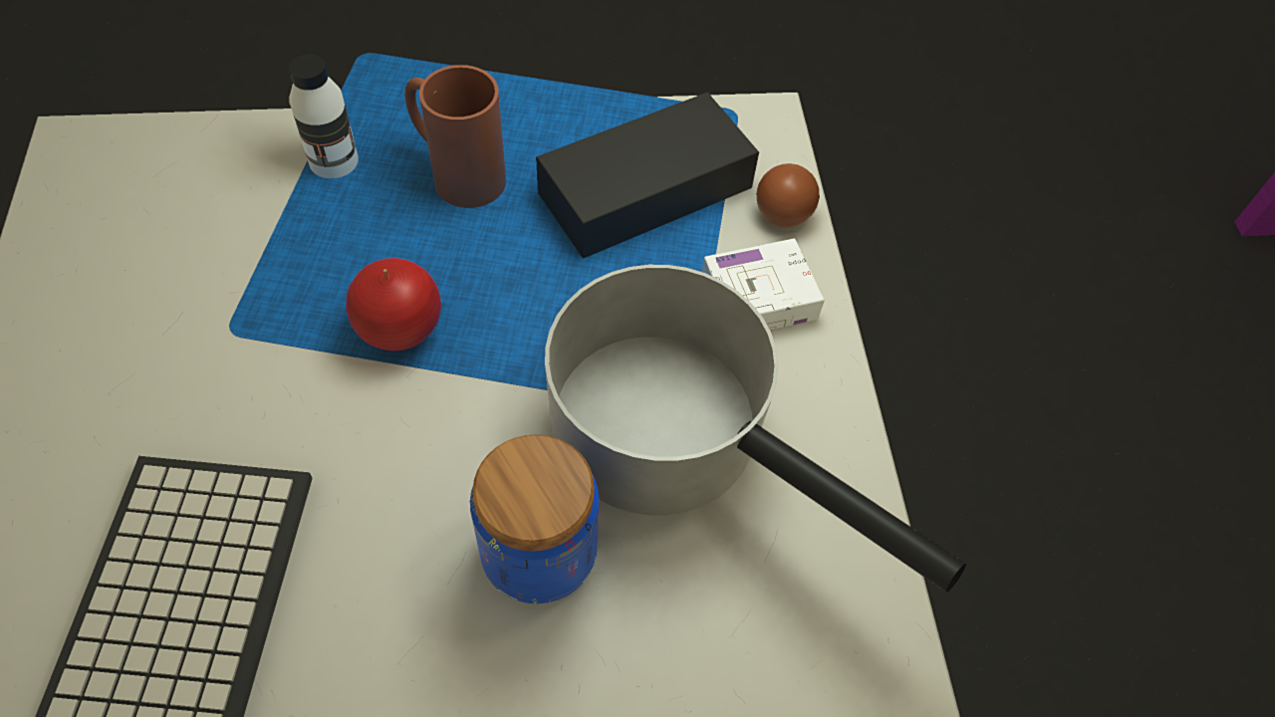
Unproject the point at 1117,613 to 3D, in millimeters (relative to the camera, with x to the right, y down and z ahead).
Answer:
(666, 355, 1418)

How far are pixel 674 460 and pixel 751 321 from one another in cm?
14.1

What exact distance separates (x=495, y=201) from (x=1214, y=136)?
1.616 m

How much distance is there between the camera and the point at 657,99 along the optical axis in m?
1.024

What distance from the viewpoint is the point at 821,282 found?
35.74 inches

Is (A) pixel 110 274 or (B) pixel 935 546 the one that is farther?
(A) pixel 110 274

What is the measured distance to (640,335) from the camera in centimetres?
85.8

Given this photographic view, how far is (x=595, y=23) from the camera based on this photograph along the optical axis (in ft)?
6.704

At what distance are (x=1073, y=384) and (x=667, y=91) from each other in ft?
2.957

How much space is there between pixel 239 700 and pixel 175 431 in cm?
23.0

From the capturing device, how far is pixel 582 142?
0.918m

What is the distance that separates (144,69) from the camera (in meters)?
1.913

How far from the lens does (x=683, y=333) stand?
850 mm

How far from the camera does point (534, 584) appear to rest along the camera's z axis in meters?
0.697

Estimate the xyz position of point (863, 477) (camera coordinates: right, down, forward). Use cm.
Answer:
(17.8, 9.4, 80.3)

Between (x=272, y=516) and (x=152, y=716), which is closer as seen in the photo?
(x=152, y=716)

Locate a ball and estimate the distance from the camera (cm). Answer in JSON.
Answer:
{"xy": [788, 195], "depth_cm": 89.6}
